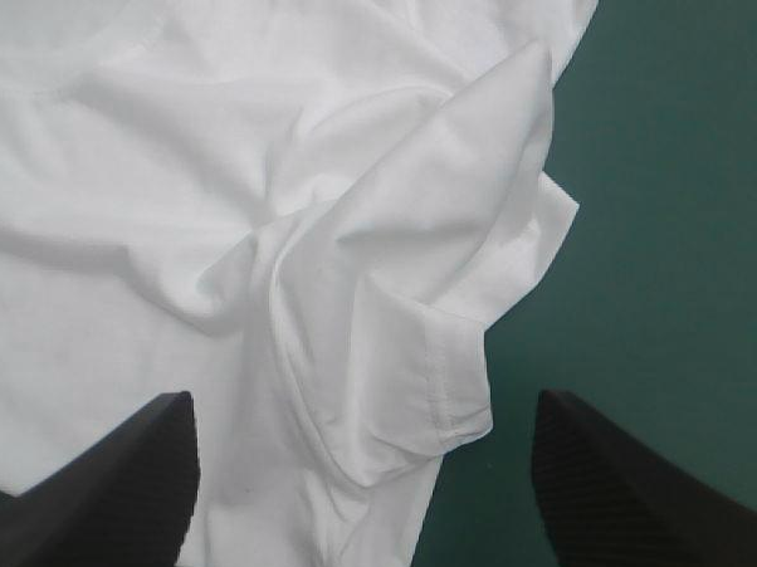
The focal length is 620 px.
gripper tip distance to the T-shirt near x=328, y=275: 113 mm
